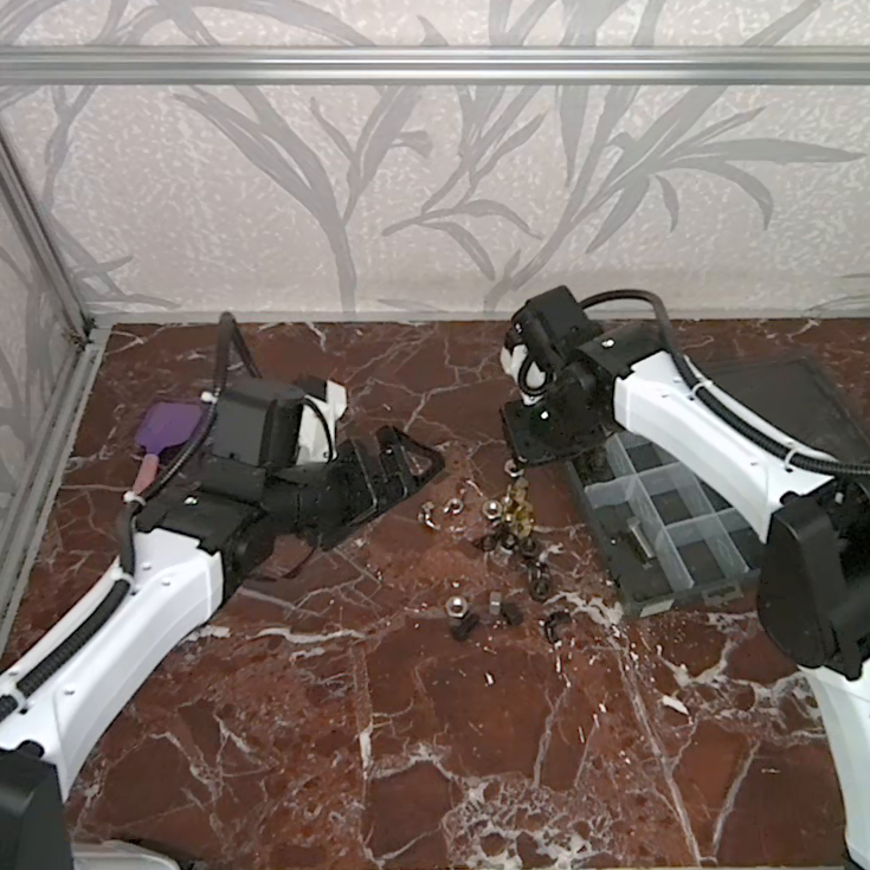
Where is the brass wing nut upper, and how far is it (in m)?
(522, 516), 1.024 m
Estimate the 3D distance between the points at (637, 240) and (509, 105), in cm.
27.8
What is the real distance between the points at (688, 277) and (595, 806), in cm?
72.5
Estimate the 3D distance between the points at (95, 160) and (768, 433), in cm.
87.3
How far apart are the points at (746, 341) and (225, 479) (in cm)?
82.5
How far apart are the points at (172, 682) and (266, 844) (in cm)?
19.6
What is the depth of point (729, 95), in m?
1.026
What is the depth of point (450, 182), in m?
1.119
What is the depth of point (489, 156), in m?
1.088
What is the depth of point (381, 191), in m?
1.127
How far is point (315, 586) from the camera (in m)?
0.975
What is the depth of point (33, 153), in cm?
106.7
